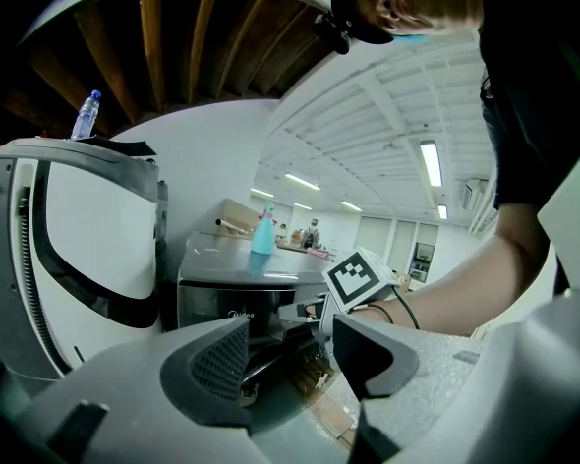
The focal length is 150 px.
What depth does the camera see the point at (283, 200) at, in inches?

The camera is 224.3 in from the point at (283, 200).

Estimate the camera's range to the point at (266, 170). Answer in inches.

Its depth is about 173.7 in.

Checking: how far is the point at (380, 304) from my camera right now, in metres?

Estimated at 0.158 m.

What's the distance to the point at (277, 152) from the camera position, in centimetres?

Around 332.2 cm.

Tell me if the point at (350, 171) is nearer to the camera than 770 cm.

yes

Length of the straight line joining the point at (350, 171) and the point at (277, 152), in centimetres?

approx 182.7 cm

